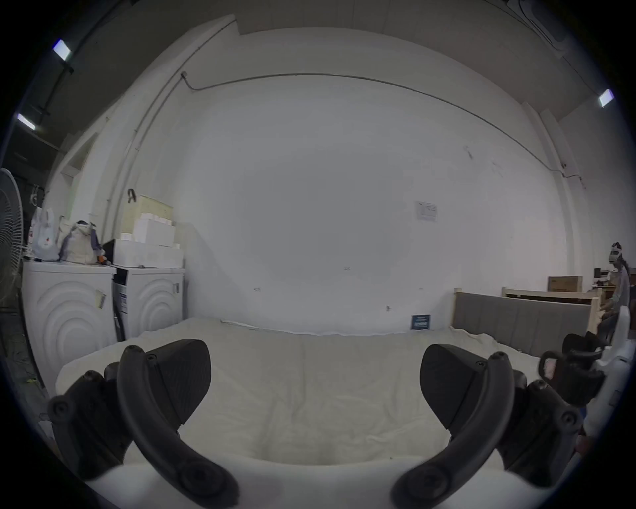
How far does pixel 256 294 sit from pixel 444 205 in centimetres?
175.1

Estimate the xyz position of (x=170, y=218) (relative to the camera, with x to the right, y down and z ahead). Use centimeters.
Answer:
(-119.2, -29.7, 119.6)

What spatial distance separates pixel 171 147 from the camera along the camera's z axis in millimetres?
1433

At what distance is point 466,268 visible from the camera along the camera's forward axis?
1.362 meters

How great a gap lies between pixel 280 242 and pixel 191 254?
78.6 centimetres

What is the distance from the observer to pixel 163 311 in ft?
3.077

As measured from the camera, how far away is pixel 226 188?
4.560 ft

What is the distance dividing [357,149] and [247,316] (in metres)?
1.618

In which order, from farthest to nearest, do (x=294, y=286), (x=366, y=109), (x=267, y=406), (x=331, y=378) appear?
(x=366, y=109), (x=294, y=286), (x=331, y=378), (x=267, y=406)

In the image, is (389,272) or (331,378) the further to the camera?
(389,272)

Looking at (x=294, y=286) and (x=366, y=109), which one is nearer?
(x=294, y=286)

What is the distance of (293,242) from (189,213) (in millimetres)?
985

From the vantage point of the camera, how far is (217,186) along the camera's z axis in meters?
1.392

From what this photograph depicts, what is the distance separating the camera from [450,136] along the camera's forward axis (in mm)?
1498

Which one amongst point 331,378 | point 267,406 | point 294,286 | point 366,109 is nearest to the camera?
point 267,406

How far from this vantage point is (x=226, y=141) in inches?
56.46

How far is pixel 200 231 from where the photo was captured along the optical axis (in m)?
1.354

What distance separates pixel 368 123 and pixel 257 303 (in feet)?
6.106

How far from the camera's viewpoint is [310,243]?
1356 millimetres

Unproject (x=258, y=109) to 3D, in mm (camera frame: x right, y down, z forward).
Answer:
(-606, -1488, 1474)

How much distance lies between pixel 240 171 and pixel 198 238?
26.18 inches

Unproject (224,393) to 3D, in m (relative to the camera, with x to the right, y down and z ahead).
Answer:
(-0.300, 0.441, 0.445)

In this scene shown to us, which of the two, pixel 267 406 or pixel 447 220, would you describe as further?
pixel 447 220
